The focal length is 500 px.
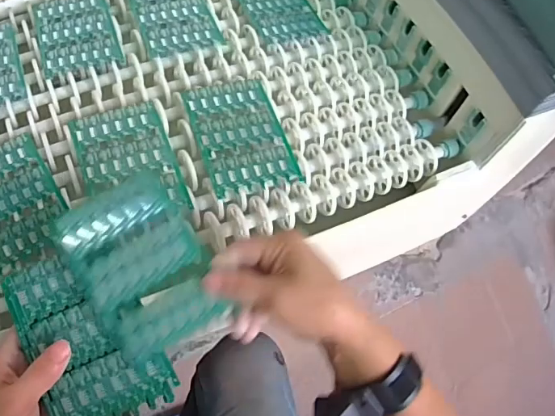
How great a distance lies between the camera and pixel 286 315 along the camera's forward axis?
13.49 inches

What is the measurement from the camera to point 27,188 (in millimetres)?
408

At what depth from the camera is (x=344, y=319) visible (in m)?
0.345

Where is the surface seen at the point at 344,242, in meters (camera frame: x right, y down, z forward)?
(0.120, 0.059, 0.875)

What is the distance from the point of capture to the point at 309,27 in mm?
578

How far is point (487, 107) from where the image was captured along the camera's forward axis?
0.510m

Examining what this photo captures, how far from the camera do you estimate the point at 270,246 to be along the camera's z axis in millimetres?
359

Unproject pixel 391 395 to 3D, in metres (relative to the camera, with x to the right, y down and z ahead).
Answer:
(0.094, 0.137, 0.352)

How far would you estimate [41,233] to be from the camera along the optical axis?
39.4 cm

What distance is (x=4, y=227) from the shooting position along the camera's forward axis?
38.7cm

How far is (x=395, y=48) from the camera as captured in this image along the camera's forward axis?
2.010 ft
